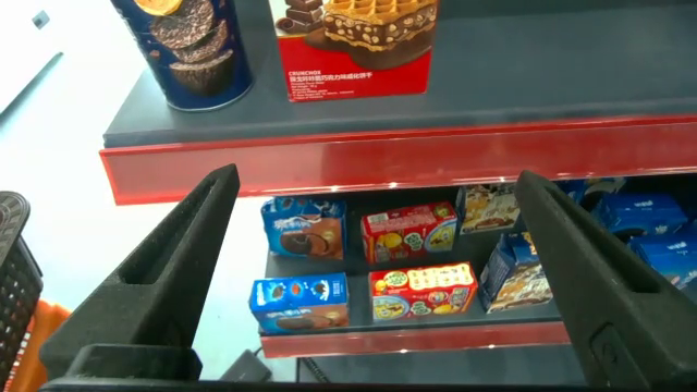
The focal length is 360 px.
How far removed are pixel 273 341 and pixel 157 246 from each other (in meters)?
0.51

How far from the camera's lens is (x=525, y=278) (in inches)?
19.11

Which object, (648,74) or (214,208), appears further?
(648,74)

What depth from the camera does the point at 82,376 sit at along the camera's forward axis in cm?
6.1

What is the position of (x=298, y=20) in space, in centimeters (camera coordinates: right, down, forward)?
(-2.9, -10.6, 20.8)

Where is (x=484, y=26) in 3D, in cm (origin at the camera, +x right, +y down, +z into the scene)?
(11.6, -15.1, 30.8)

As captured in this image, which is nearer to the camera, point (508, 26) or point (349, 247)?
point (508, 26)

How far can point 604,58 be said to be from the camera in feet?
0.89

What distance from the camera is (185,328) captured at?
0.292ft

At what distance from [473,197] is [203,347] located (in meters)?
0.90

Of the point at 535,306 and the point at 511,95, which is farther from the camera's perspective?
the point at 535,306

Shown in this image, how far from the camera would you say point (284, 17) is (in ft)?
0.68

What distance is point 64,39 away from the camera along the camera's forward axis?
7.355ft

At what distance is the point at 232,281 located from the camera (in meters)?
1.17

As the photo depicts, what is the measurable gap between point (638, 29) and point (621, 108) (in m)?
0.12

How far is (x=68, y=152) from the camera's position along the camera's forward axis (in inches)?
66.54

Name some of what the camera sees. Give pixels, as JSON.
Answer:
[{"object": "black mesh basket", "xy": [16, 284]}]

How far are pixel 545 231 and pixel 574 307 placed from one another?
0.079 ft
